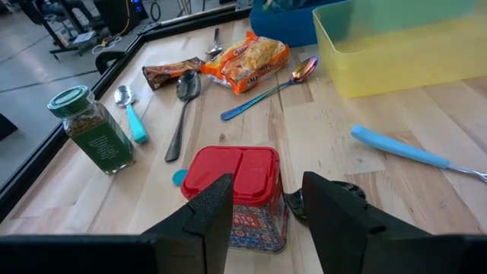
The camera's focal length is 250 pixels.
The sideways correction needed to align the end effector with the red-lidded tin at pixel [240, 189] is 14 mm to the left.
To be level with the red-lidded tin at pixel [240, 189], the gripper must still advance 39 mm.
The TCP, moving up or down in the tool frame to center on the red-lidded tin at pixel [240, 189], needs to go 28 mm down.
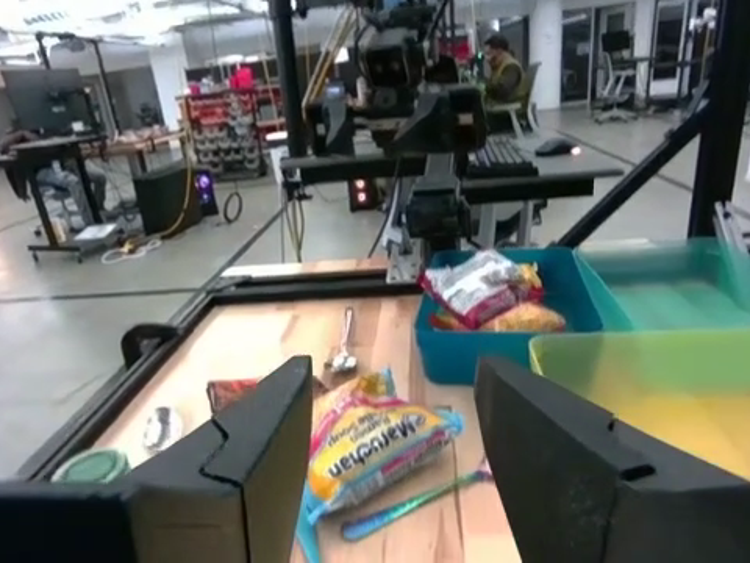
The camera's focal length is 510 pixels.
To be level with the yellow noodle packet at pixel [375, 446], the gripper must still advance 235 mm.
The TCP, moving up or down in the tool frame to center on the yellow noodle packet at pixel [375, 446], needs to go 199 mm down.
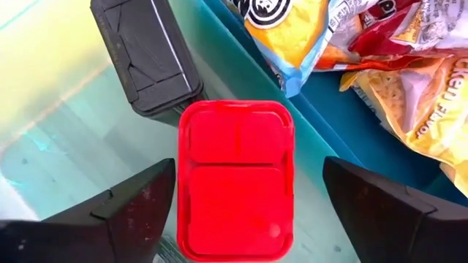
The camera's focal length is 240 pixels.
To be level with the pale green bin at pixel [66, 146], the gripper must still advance 69 mm.
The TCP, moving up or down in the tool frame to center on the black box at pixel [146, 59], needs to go 48 mm up.
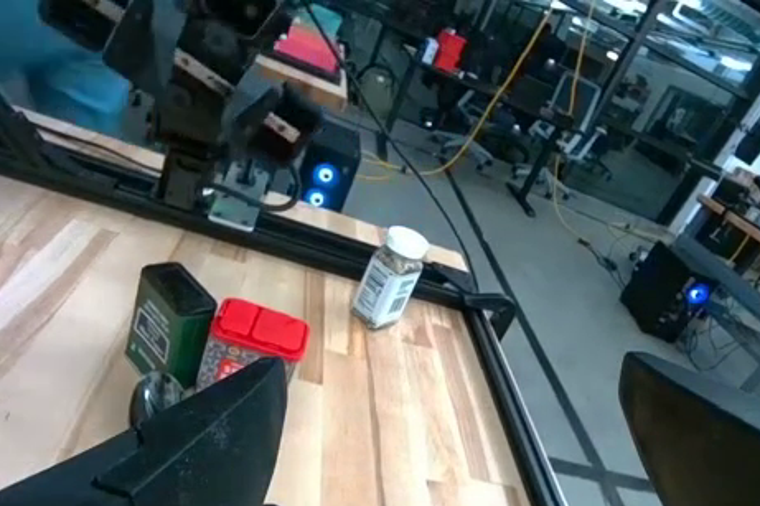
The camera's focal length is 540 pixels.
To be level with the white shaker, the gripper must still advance 430 mm.
